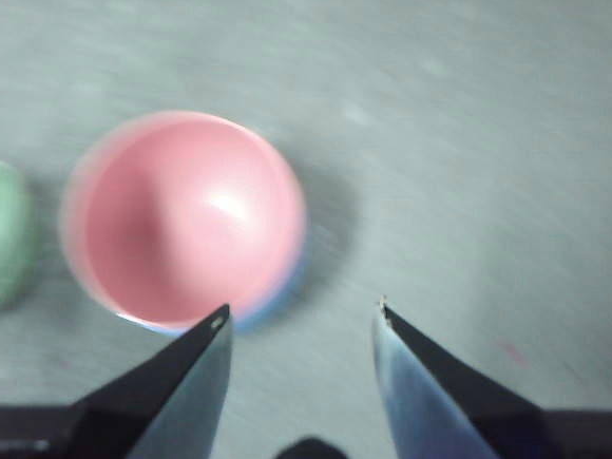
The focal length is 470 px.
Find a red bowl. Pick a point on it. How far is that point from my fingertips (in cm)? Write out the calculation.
Where the fingertips would meet: at (307, 338), depth: about 12.3 cm
Red bowl: at (184, 214), depth: about 39.5 cm
Ahead = object depth - fingertip depth = 39.5 - 12.3 = 27.2 cm
Right of the fingertips: about -10.0 cm
Down from the fingertips: about -3.8 cm
Total distance = sqrt(ahead^2 + right^2 + down^2) = sqrt(27.2^2 + (-10.0)^2 + (-3.8)^2) = 29.2 cm
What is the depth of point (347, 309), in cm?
36.0
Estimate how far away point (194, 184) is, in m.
0.390
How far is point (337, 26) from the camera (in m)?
0.524
